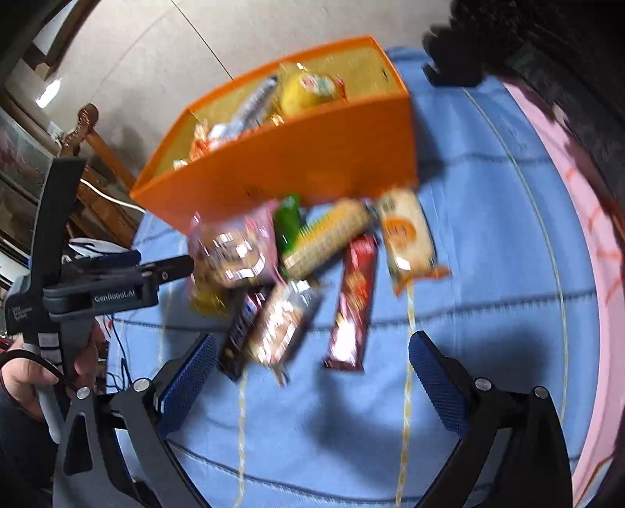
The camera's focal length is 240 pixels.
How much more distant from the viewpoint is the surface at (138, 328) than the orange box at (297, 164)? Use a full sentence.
With the orange box at (297, 164) set to zero depth, the surface at (138, 328) sits at 106 mm.
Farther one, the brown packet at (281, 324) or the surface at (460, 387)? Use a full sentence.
Seen from the camera, of the brown packet at (281, 324) and the surface at (460, 387) the further one is the brown packet at (281, 324).
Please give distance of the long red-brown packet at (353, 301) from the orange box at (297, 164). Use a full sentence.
Going straight from the long red-brown packet at (353, 301) to the orange box at (297, 164) covers 127 mm.
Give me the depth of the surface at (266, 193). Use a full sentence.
The distance from the camera to the surface at (266, 193) is 239 mm.
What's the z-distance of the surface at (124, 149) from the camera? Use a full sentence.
The distance between the lens and the surface at (124, 149) is 521 mm.
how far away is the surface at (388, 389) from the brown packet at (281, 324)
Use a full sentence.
The distance from the brown packet at (281, 324) to the surface at (388, 389) is 104 mm.
